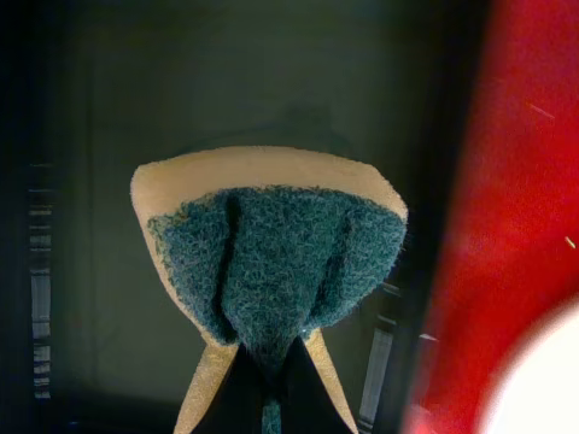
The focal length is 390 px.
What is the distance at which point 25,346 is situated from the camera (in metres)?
0.19

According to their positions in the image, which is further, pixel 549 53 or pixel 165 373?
pixel 165 373

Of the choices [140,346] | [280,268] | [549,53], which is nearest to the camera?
[280,268]

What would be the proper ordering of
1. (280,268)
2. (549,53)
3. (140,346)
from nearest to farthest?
(280,268), (549,53), (140,346)

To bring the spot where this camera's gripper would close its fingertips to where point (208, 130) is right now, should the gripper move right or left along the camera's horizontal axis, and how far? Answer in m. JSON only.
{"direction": "left", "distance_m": 0.034}

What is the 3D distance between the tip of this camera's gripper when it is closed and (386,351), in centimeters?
12.0

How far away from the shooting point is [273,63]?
0.567 ft

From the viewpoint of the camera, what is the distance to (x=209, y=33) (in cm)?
17.2

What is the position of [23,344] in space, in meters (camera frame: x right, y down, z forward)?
(-0.133, 0.063, 0.189)

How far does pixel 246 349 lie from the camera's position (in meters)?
0.08

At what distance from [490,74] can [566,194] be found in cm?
6.6

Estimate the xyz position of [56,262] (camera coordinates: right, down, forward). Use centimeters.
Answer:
(-11.9, 2.3, 19.4)

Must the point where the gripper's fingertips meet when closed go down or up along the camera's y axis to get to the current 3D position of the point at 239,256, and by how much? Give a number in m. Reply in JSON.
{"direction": "up", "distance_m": 0.026}

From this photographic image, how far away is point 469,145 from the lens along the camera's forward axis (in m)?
0.18

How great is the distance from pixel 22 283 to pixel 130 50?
0.12 metres

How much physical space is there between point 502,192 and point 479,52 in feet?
0.21

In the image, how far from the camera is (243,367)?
0.246 ft

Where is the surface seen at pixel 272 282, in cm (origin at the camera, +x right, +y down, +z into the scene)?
(-0.4, 1.4, 8.3)

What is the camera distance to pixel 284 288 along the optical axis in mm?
84

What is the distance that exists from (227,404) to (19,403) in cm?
19.2

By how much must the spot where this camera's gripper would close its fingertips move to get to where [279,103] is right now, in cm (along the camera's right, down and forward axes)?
(-0.1, -8.5, 8.1)

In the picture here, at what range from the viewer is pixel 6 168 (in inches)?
6.82

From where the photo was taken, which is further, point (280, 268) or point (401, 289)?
point (401, 289)

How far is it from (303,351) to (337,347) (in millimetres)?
124

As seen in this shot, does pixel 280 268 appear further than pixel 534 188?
No

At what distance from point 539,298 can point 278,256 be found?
0.555 ft

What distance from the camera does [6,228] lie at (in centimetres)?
17.7
